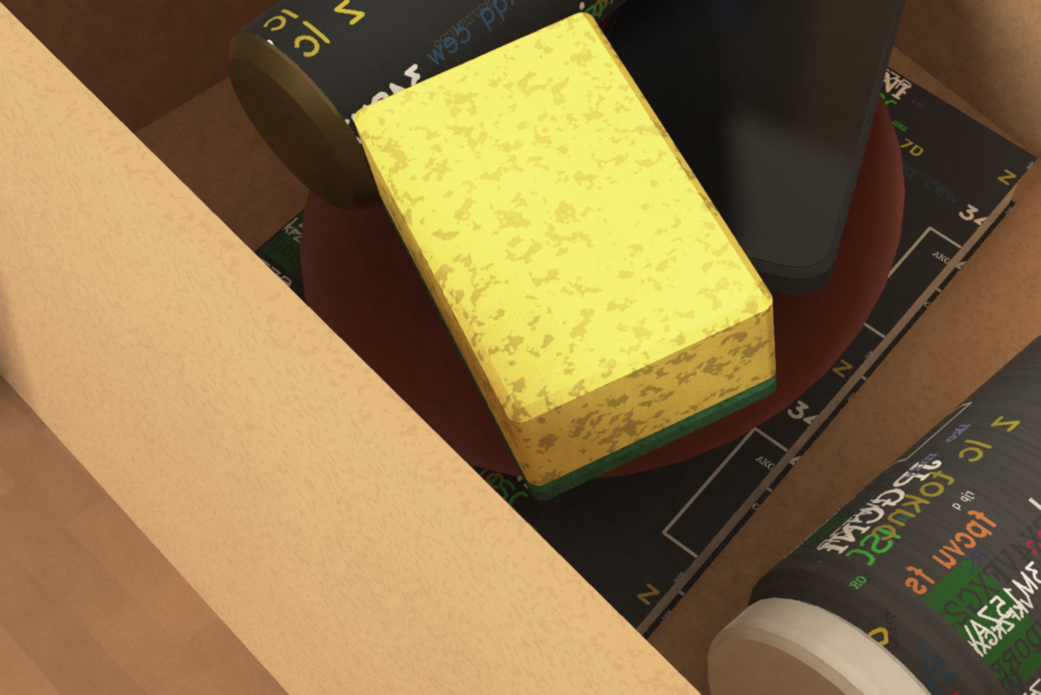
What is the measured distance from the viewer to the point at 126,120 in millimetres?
566

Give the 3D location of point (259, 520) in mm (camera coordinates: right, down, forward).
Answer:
(-57, 38, 413)

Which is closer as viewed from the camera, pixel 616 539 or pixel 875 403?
pixel 616 539

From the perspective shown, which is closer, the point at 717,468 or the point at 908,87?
the point at 717,468

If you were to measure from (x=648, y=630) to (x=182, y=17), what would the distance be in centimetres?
22.5

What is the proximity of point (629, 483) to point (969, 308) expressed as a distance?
0.442ft

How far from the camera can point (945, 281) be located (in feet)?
1.854

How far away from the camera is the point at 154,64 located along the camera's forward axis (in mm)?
558

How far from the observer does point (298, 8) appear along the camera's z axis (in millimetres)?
439

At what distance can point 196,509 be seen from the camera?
0.448m

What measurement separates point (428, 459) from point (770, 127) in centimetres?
17.5

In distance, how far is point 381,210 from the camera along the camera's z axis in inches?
20.65

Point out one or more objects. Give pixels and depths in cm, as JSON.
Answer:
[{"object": "sponge", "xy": [570, 254], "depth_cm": 38.2}]

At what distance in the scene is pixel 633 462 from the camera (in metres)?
0.463

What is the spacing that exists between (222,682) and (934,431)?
0.627 feet

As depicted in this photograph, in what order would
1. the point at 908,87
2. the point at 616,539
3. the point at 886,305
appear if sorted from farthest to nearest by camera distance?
the point at 908,87 → the point at 886,305 → the point at 616,539

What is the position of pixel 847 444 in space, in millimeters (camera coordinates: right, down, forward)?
(93, 28, 532)

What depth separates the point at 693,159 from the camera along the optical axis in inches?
17.82
